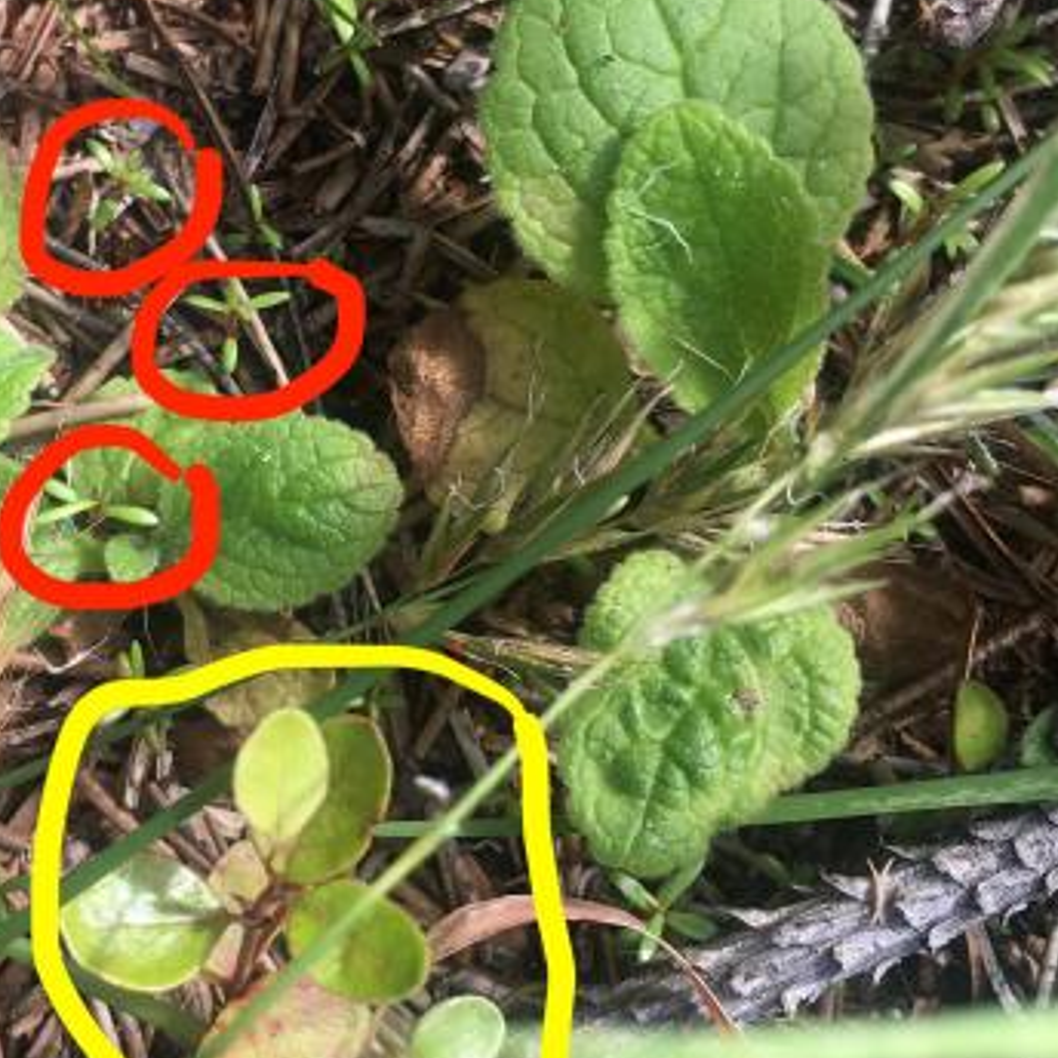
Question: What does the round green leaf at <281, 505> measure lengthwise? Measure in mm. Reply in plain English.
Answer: close to 18 mm

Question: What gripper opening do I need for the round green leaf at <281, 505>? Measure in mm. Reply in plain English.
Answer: 11 mm or so.

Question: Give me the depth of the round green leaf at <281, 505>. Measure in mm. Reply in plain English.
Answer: That's 165 mm.

